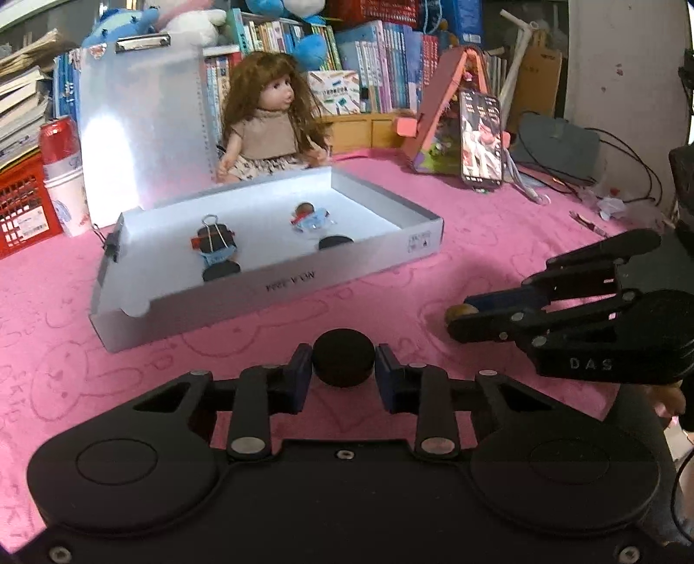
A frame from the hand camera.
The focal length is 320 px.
Measured from the camera, the closer of the white box seen at (265, 282) and the black disc seen at (344, 356) is the black disc.
From the look of it, pixel (421, 328) is 218 millimetres from the camera.
Pixel (300, 510) appears at a camera distance of 43 millimetres.
Pixel (403, 375) is at a depth of 106 millimetres.
